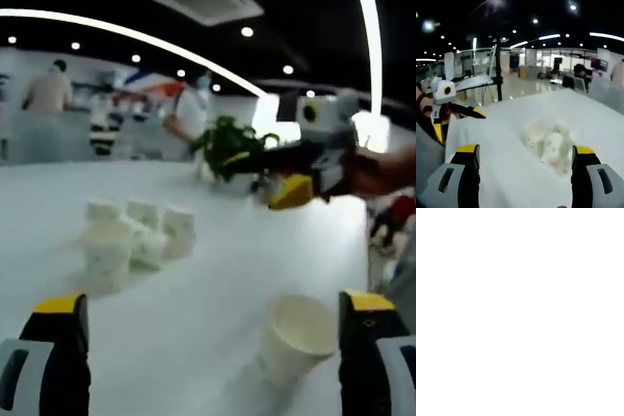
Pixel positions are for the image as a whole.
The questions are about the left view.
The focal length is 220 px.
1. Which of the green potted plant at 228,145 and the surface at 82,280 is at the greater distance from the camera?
The green potted plant at 228,145
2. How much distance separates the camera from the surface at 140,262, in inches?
Roughly 13.6 inches
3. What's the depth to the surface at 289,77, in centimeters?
Roughly 417.8 centimeters
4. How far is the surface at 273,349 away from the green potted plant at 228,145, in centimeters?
Roughly 71.6 centimeters
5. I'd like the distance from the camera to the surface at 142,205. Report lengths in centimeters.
Roughly 36.6 centimeters
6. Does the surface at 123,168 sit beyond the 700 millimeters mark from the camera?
Yes
